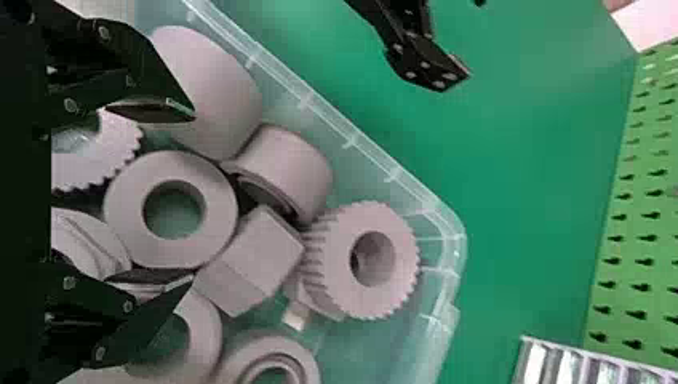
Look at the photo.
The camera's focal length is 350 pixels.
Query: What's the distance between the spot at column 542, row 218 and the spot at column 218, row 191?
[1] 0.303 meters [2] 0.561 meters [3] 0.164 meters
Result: [2]
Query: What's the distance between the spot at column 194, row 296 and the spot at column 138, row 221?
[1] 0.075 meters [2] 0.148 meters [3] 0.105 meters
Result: [1]
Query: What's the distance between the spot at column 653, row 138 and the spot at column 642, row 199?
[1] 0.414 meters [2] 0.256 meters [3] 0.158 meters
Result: [3]
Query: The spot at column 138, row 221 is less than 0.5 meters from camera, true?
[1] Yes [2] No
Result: [1]
